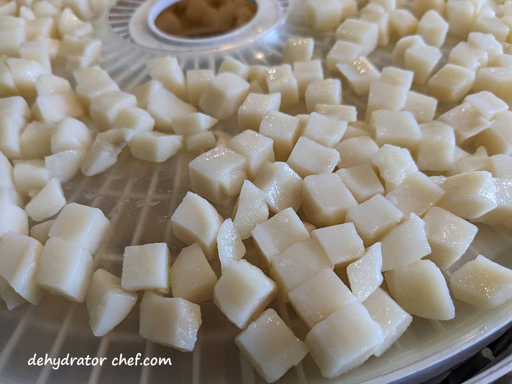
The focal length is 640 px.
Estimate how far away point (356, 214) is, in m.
0.14
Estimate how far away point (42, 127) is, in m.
0.17
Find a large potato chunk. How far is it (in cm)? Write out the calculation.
Location: (421, 290)
Edges: (388, 271), (454, 314)
Size in pixels = sqrt((454 - 388)^2 + (314 - 271)^2) = 79 px
Actual size: about 1.6 cm
Distance from the camera = focal length * actual size / size in pixels = 640 * 1.6 / 79 = 13.0 cm
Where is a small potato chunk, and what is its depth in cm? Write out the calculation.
Location: (343, 340)
Edges: (316, 362), (370, 317)
Size in pixels = sqrt((370 - 316)^2 + (362 - 317)^2) = 70 px
Actual size: about 1.4 cm
Distance from the camera = focal length * actual size / size in pixels = 640 * 1.4 / 70 = 12.8 cm
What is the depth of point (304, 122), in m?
0.16
